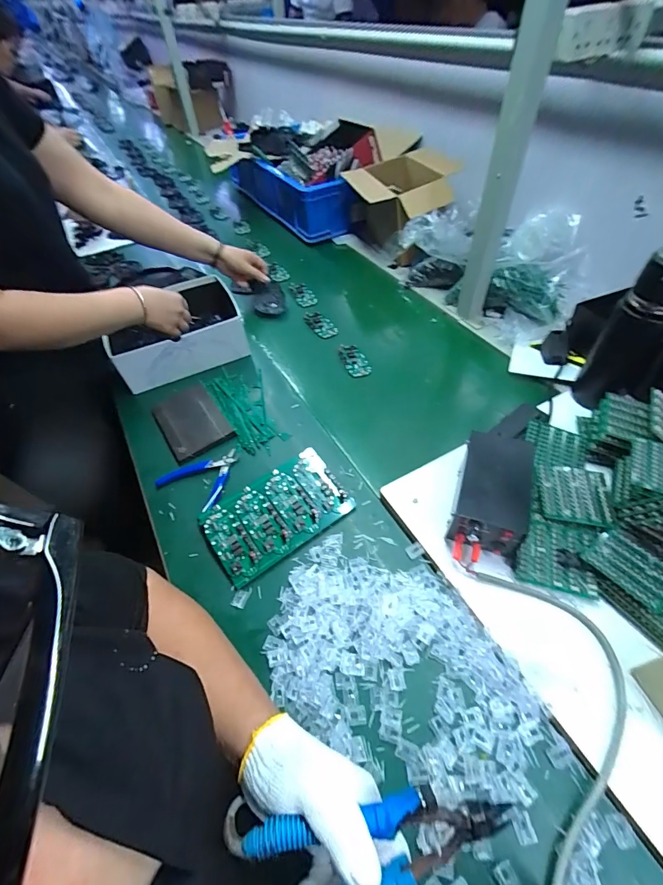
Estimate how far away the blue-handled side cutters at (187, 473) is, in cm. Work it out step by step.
Edges: (155, 486), (237, 460)
Actual span ≈ 13.0 cm
Span in the image = √((237 - 155)² + (486 - 460)²) = 86 px
Focal length ≈ 390 px
Distance = focal length × actual span / span in the image = 390 × 13.0 / 86 = 59.0 cm
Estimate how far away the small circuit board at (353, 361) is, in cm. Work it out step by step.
Edges: (343, 345), (362, 378)
Actual span ≈ 7.4 cm
Span in the image = √((362 - 343)² + (378 - 345)²) = 38 px
Distance = focal length × actual span / span in the image = 390 × 7.4 / 38 = 75.9 cm
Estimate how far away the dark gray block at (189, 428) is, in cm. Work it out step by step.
Edges: (171, 391), (206, 452)
Actual span ≈ 11.9 cm
Span in the image = √((206 - 171)² + (452 - 391)²) = 70 px
Distance = focal length × actual span / span in the image = 390 × 11.9 / 70 = 66.3 cm
